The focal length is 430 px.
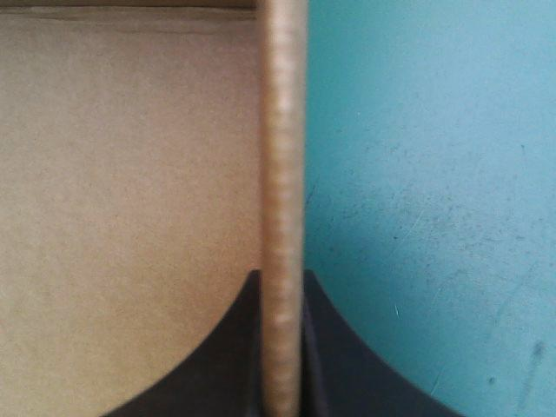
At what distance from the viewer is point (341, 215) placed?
0.364m

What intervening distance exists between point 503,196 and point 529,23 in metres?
0.143

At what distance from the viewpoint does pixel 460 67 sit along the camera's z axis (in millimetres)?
357

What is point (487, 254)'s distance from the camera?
0.322m

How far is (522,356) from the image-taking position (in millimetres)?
300

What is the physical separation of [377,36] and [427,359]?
0.271 m

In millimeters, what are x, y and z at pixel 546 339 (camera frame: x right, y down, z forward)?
(186, 104, 298)

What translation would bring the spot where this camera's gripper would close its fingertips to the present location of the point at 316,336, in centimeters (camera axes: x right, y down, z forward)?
(0.7, -0.3, -3.7)

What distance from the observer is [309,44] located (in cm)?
40.7

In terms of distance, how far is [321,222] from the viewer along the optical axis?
1.207ft

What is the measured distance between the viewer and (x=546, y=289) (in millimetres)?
305

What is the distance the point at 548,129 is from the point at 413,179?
103mm

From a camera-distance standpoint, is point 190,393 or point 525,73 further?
point 525,73

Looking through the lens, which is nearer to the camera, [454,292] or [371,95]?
[454,292]

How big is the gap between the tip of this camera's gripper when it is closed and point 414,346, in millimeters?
242

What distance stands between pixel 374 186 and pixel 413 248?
0.059 m

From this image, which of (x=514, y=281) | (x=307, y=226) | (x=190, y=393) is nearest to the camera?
(x=190, y=393)

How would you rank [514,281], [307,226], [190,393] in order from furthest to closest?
[307,226]
[514,281]
[190,393]

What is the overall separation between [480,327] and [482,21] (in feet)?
0.801

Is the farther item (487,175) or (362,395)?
(487,175)

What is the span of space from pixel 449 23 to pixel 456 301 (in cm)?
22.9

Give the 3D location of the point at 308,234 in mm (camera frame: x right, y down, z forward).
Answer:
(27, 40, 369)

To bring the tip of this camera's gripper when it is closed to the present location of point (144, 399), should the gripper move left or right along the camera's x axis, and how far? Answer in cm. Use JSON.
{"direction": "left", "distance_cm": 2.0}

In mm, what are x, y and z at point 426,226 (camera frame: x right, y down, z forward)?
(118, 30, 340)

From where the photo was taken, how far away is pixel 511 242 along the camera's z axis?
1.045 ft

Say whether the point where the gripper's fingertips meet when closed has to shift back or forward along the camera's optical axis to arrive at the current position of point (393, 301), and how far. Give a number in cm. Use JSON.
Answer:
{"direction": "forward", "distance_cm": 21.3}

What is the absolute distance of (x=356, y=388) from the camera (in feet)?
0.219
